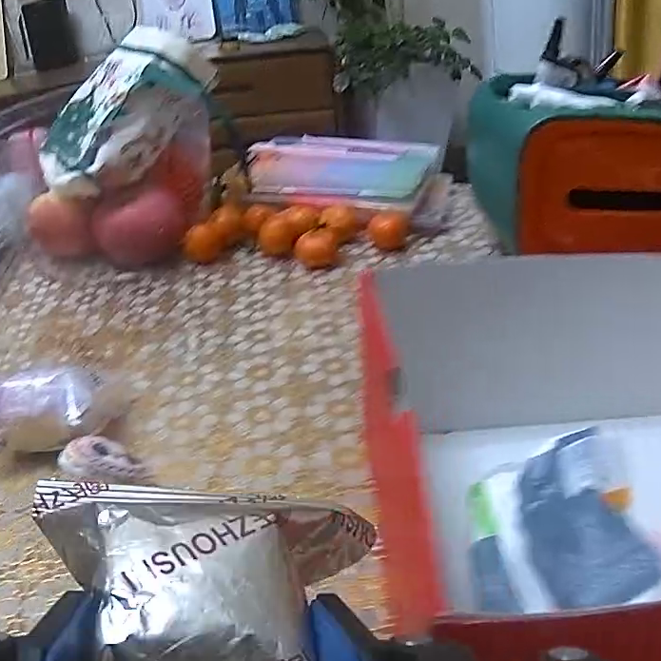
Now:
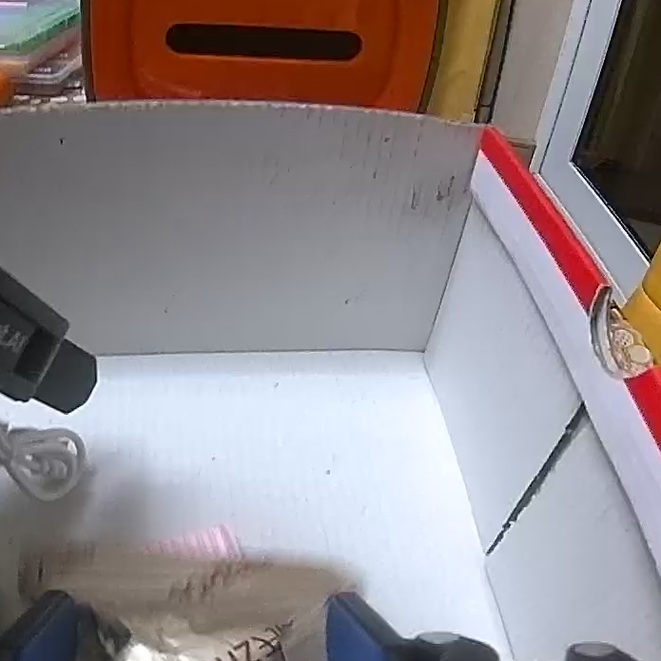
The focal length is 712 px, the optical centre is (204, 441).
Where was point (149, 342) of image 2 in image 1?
[621, 409]
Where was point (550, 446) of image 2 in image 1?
out of view
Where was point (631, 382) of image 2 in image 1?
out of view
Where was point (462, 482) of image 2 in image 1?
out of view
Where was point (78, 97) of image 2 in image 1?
[454, 237]
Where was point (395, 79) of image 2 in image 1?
out of view
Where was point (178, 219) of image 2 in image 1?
[653, 327]
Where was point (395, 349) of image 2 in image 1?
out of view
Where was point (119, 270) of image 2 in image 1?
[615, 361]
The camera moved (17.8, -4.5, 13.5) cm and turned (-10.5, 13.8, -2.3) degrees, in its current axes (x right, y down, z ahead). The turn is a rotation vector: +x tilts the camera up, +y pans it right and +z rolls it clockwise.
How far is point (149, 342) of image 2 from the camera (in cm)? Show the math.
Same point in image 1: (621, 409)
Lens distortion: too large to triangulate
Estimated depth ≈ 27.8 cm
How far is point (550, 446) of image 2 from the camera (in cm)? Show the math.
Same point in image 1: out of view, so can't triangulate
Estimated depth ≈ 18.5 cm
